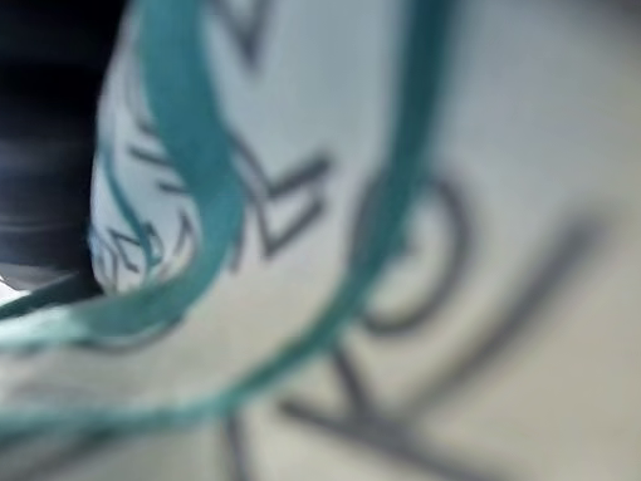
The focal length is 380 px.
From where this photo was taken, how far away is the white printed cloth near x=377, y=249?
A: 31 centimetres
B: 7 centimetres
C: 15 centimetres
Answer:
B
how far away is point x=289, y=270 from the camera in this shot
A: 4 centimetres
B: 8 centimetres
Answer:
B
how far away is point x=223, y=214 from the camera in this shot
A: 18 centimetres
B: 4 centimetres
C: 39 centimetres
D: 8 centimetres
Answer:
D
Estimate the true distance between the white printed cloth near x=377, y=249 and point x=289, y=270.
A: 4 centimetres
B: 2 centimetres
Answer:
B
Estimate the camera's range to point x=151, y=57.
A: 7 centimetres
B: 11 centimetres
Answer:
A
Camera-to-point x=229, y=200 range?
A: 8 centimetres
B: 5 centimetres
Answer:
A
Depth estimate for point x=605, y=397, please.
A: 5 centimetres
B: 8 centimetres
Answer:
A
